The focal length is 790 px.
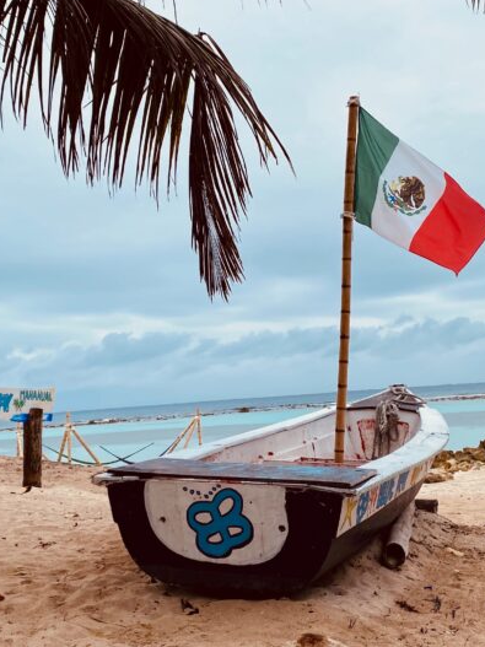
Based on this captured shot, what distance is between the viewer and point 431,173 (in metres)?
5.49

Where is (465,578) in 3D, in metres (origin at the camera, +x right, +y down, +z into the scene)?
(1.41, 1.61, 4.92)

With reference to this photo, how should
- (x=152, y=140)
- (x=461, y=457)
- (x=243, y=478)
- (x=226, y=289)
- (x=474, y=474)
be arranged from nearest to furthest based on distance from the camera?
(x=243, y=478) → (x=152, y=140) → (x=226, y=289) → (x=474, y=474) → (x=461, y=457)

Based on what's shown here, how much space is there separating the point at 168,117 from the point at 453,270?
2186 mm

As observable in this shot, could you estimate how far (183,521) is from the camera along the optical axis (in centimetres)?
406

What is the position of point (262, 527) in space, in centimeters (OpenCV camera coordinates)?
(10, 100, 391)

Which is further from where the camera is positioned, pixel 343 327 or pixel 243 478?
pixel 343 327

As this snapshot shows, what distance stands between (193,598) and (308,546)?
76 cm

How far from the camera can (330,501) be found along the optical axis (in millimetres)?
3745

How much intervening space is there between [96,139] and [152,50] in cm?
63

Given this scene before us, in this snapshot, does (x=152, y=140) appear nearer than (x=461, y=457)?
Yes

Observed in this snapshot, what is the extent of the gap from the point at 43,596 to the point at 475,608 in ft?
7.87

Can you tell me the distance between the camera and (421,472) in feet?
17.7

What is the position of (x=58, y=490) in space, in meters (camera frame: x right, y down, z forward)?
(-2.00, 1.82, 8.88)

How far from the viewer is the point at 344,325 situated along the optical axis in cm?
533

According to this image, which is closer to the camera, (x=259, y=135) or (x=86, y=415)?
(x=259, y=135)

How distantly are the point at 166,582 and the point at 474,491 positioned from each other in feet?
20.6

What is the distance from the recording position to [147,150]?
192 inches

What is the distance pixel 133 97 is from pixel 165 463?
7.09 ft

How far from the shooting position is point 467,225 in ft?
18.3

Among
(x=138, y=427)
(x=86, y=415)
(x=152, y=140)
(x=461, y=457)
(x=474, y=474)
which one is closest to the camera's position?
(x=152, y=140)

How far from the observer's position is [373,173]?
5.40m

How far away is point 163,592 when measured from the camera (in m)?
4.35
